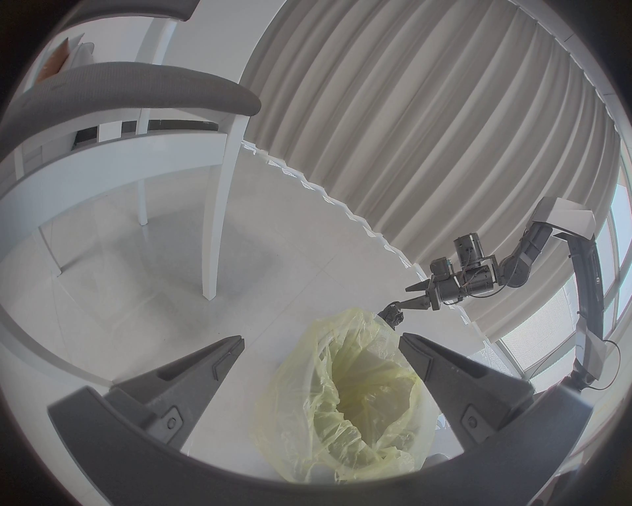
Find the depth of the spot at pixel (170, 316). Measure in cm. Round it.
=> 32 centimetres from the camera.
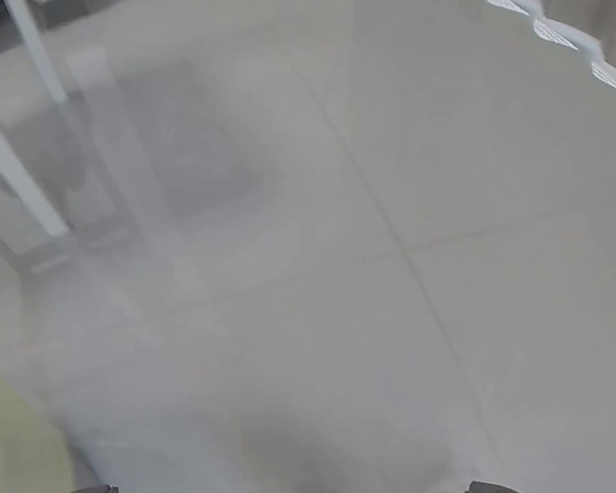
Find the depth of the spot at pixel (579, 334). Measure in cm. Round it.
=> 35 centimetres from the camera.
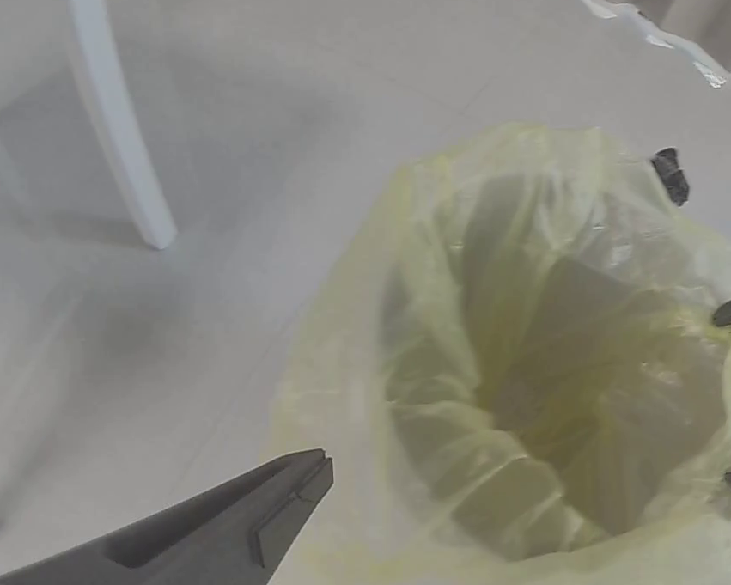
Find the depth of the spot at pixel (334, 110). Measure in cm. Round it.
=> 59 centimetres from the camera.
